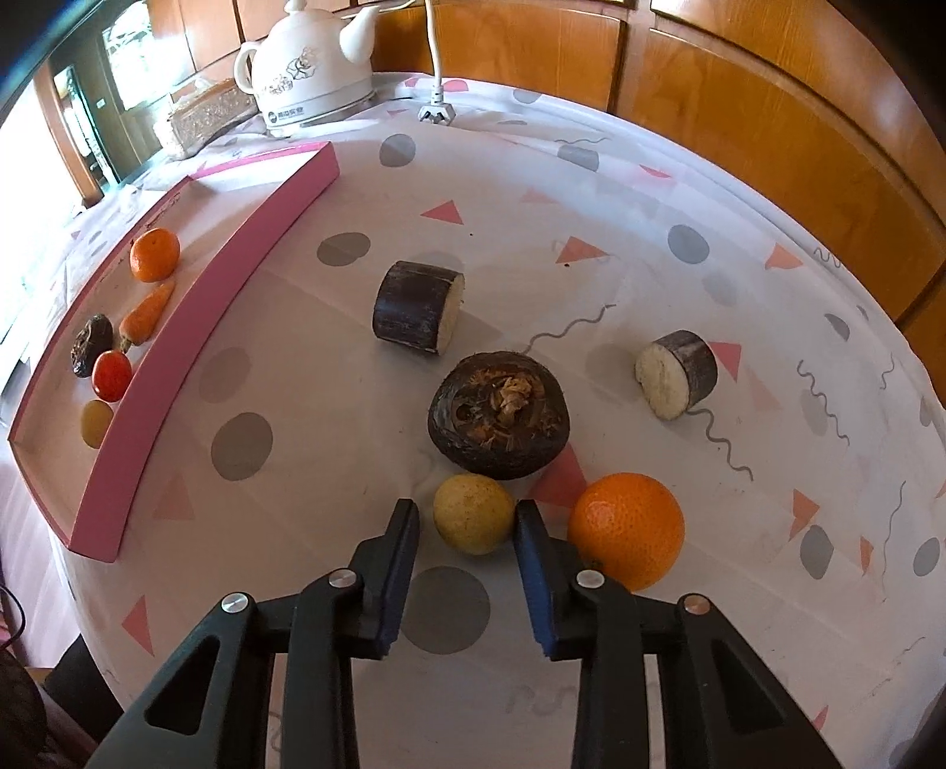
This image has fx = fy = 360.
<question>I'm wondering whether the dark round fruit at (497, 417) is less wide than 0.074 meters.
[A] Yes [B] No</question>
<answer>A</answer>
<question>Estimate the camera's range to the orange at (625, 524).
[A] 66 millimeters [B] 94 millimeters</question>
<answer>B</answer>
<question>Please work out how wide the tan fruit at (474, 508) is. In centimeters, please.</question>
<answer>2.5 centimeters.</answer>
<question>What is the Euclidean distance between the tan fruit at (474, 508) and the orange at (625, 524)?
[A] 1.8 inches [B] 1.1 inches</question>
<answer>A</answer>
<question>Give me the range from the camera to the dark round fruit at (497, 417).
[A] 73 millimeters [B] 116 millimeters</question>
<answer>B</answer>
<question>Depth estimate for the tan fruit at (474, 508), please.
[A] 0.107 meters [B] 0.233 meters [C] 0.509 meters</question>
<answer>A</answer>
